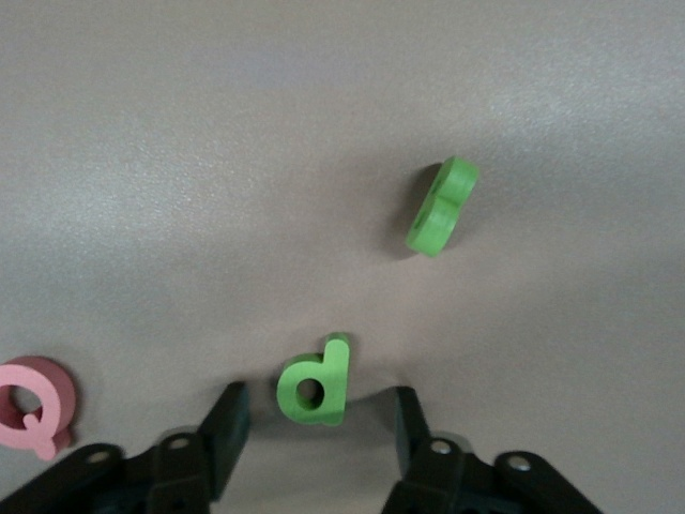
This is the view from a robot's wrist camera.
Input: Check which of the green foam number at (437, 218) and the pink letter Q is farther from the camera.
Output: pink letter Q
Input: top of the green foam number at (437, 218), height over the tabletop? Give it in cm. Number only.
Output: 2.3
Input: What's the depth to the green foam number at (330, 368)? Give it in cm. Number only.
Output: 14.3
